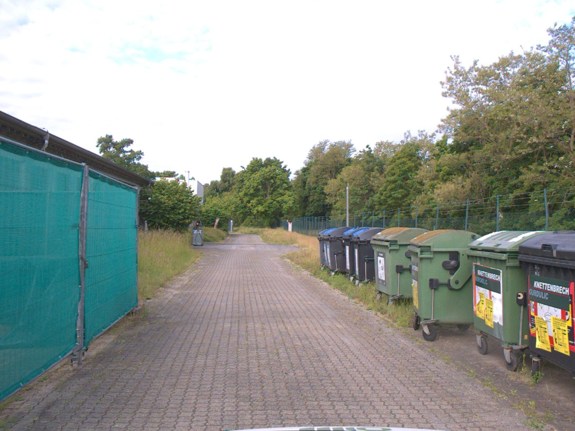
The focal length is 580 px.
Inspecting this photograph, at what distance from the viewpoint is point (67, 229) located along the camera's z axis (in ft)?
18.2

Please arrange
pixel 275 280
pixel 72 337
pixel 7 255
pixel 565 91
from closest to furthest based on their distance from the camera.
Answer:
pixel 7 255 < pixel 72 337 < pixel 275 280 < pixel 565 91

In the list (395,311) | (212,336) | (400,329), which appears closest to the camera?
(212,336)

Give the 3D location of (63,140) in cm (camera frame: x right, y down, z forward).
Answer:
(-737, -237, 1948)

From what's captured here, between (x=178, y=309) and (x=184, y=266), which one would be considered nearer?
(x=178, y=309)

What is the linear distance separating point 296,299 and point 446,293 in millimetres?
4680

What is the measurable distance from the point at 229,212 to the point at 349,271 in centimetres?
6226

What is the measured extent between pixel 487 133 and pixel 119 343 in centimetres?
4317

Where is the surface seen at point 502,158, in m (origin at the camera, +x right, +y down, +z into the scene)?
(14.40, -3.65, 38.17)

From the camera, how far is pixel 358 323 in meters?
9.08

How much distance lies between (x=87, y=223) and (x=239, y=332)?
271cm

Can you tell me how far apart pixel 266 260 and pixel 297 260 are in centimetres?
202

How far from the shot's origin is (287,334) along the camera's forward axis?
7.79m

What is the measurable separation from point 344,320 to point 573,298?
4725 millimetres

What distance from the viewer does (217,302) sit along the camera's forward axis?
11501 millimetres

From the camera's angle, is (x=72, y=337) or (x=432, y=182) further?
(x=432, y=182)

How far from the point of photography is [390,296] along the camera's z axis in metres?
10.6

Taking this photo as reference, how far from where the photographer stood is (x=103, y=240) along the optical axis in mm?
6946

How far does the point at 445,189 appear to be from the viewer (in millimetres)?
46607

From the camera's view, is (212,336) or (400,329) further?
(400,329)

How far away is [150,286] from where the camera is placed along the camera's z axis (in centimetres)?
1279

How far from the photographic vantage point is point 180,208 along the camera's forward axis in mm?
36256

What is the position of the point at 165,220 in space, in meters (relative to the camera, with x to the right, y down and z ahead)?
(-7.48, 0.29, 35.93)
